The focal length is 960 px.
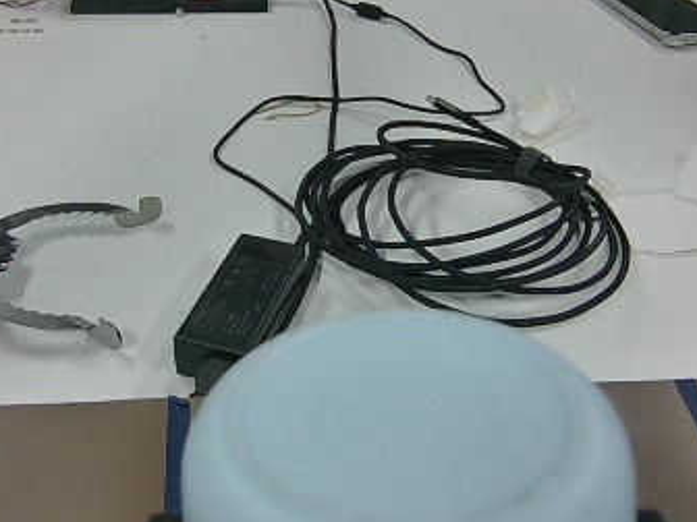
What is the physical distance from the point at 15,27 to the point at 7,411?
582 millimetres

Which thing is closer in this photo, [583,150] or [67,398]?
[67,398]

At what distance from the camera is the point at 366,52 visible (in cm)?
89.1

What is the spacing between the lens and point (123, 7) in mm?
937

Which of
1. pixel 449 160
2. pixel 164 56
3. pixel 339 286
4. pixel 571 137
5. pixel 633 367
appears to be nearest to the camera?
pixel 633 367

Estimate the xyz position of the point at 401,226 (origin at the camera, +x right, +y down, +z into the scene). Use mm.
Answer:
(36, -23, 650)

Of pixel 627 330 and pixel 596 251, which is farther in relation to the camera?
pixel 596 251

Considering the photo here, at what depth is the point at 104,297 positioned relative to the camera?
607 millimetres

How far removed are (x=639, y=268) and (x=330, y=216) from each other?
0.698ft

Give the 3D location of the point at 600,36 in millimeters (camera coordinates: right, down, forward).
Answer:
(248, -222, 936)

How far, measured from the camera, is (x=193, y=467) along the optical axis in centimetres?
12.2

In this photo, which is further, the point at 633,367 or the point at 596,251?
the point at 596,251

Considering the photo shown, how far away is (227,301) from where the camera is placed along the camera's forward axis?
1.856 ft

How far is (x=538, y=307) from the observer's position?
61.5cm

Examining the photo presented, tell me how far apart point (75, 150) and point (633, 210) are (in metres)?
0.42

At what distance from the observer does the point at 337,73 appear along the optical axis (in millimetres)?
852

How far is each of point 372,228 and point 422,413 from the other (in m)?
0.54

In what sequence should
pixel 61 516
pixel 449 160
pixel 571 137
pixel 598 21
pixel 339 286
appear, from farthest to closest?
pixel 598 21 > pixel 571 137 > pixel 449 160 > pixel 339 286 > pixel 61 516

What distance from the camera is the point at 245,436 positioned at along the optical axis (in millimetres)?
122

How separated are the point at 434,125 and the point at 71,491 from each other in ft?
1.47

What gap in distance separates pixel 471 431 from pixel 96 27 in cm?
86.6

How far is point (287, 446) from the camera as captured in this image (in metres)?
0.12

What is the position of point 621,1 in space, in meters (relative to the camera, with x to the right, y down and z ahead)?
(0.281, -0.269, 0.980)
